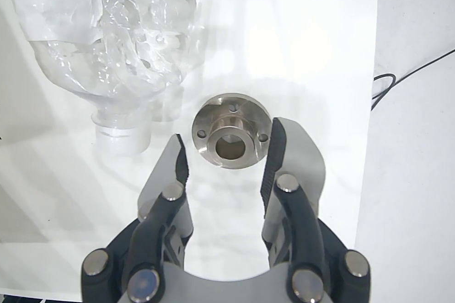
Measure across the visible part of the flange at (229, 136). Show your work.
Physical span: about 4.8 cm
Edge pixels: (226, 168), (235, 93)
Span in pixels = sqrt((235 - 226)^2 + (168 - 93)^2) = 76 px
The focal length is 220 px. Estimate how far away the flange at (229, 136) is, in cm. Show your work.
Distance = focal length * physical span / span in pixels = 220 * 4.8 / 76 = 13.9 cm
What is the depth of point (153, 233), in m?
0.069
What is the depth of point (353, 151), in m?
0.157
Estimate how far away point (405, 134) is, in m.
0.816
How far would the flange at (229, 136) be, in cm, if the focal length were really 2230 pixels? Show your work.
Distance = focal length * physical span / span in pixels = 2230 * 4.8 / 76 = 140.8 cm
